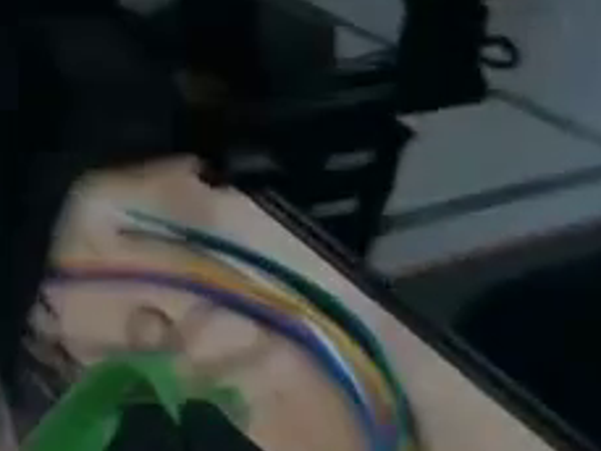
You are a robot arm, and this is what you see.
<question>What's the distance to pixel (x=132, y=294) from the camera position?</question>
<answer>Around 18.2 inches.</answer>
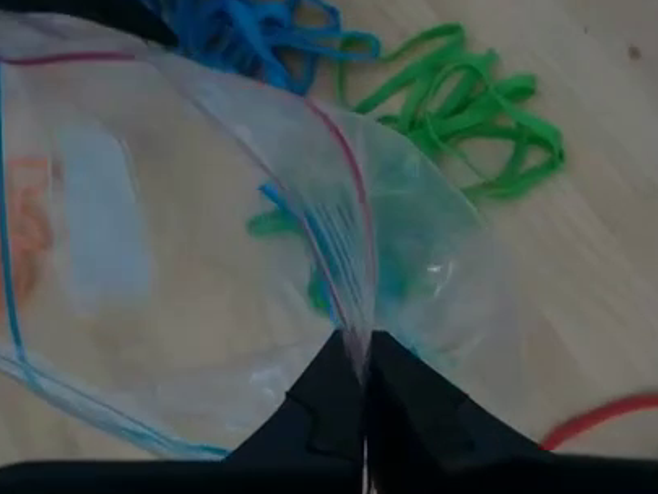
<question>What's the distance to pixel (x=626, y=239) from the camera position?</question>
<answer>Around 9.2 inches.</answer>
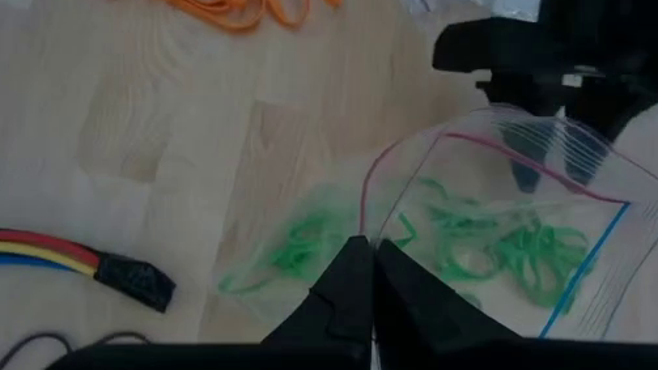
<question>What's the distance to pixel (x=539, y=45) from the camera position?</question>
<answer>Around 9.6 inches.</answer>
